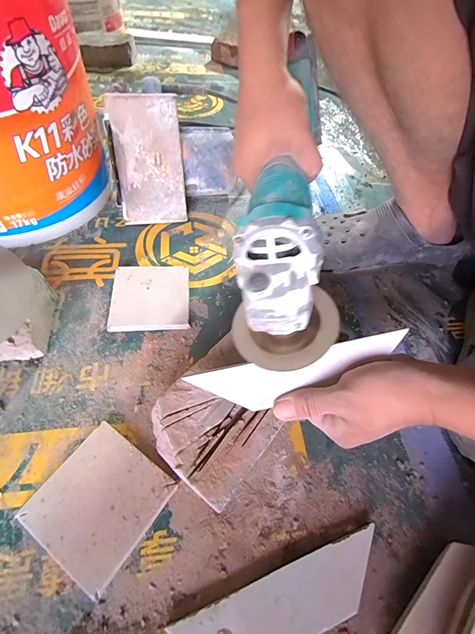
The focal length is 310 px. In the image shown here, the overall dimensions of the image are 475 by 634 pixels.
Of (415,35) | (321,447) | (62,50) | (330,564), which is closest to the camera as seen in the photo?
(415,35)

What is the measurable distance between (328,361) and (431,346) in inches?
8.43

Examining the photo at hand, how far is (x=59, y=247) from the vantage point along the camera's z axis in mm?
458

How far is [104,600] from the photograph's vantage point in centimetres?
24.9

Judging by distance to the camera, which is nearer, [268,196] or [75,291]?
[268,196]

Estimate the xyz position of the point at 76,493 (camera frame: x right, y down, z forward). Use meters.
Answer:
(-0.145, 0.159, 0.280)

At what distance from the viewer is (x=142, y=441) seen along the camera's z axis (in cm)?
31.7

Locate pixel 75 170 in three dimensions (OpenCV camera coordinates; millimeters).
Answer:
(-224, -203, 433)

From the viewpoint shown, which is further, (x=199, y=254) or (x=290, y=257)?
(x=199, y=254)

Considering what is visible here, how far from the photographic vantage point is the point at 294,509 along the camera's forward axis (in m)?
0.292

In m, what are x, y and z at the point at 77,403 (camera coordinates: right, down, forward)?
(-0.172, 0.093, 0.334)

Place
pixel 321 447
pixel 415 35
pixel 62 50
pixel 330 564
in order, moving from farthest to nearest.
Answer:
pixel 62 50
pixel 321 447
pixel 330 564
pixel 415 35

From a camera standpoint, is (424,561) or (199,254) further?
(199,254)

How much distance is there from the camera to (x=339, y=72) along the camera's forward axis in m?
0.258

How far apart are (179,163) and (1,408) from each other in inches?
15.49

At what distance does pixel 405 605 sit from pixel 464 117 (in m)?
0.396

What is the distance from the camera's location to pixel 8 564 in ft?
0.845

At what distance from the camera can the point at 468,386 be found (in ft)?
0.742

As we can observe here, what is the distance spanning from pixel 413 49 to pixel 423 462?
35.5cm

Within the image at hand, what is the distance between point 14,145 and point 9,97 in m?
0.047

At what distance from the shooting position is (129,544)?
26.2 cm

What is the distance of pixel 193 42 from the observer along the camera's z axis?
0.992 meters

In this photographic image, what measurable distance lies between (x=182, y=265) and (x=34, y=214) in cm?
20.9
